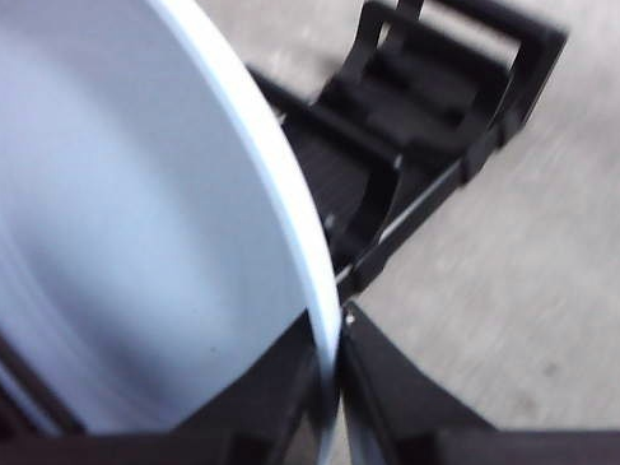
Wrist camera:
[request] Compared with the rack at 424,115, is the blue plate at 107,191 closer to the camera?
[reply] Yes
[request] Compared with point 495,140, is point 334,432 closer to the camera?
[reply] Yes
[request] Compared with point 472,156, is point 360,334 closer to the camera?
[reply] Yes
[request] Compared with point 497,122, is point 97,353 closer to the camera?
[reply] Yes
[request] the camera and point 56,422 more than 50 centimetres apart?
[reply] No
